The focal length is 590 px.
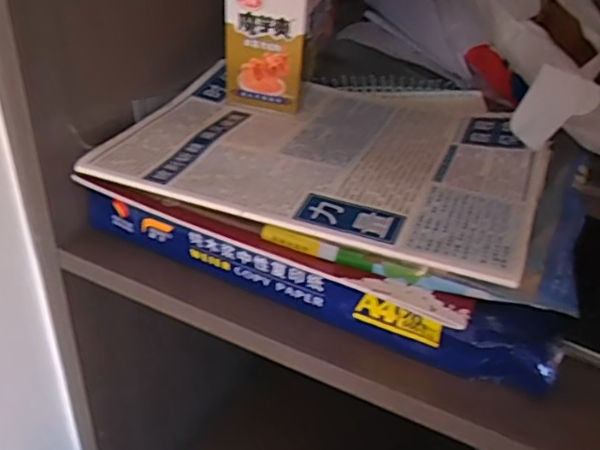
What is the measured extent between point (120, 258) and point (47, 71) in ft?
0.443

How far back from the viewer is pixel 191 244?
0.401m

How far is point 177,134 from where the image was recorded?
0.444 metres

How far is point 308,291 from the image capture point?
0.372 metres

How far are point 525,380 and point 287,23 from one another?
29.2 centimetres

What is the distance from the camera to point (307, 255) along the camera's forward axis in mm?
360

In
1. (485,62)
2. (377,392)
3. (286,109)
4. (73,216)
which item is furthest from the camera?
(485,62)

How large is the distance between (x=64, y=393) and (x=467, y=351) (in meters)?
0.374

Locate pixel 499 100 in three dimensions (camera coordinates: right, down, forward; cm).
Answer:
(17.8, -11.1, 52.7)

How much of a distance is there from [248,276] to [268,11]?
19.6 centimetres

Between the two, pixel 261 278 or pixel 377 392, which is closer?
pixel 377 392

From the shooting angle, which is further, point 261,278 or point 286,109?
point 286,109

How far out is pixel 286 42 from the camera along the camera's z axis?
0.447 meters

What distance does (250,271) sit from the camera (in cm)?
39.1

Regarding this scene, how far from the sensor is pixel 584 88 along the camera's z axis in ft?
1.152

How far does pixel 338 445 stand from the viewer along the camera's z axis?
1.973 feet

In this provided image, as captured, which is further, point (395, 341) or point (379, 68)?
point (379, 68)

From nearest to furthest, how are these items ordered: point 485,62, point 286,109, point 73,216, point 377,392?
1. point 377,392
2. point 73,216
3. point 286,109
4. point 485,62

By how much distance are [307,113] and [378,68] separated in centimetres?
12.7

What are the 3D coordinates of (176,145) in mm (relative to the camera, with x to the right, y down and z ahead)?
(-89, -57, 428)

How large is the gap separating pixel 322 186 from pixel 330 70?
26.7cm

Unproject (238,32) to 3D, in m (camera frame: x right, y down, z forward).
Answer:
(-0.046, -0.146, 0.450)

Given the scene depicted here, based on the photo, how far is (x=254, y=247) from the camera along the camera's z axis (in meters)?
0.373
